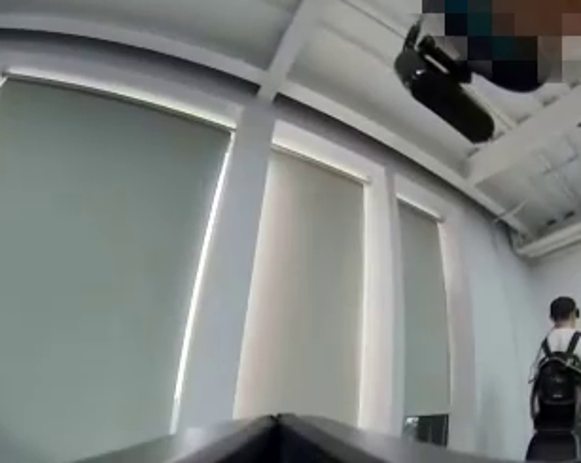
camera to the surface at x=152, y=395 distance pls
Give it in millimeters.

about 956 millimeters

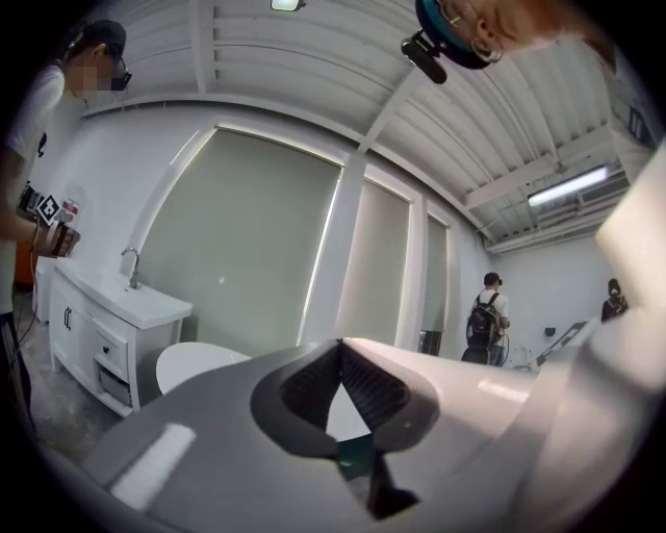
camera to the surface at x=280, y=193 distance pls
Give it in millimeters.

about 1275 millimeters

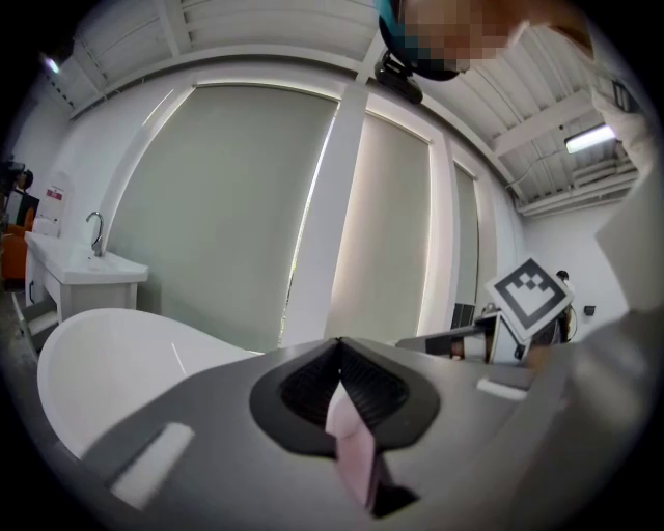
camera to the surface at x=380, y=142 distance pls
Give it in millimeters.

about 1092 millimeters

